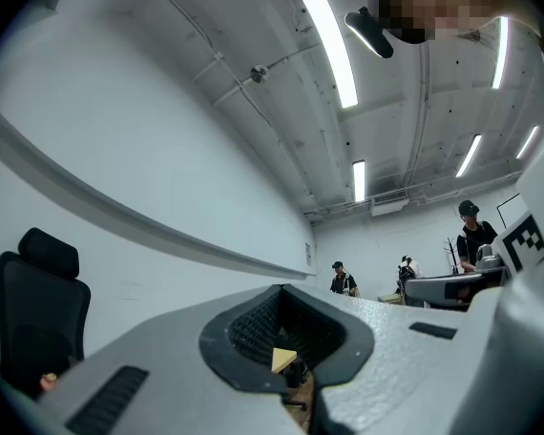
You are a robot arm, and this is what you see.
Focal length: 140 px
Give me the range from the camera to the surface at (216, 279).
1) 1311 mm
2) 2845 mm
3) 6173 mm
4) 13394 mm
1

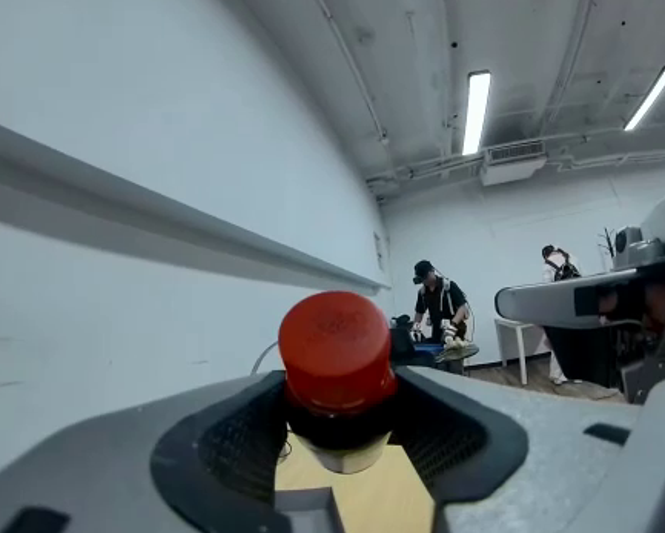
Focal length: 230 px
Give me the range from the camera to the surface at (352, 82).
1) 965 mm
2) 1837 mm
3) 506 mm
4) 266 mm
2

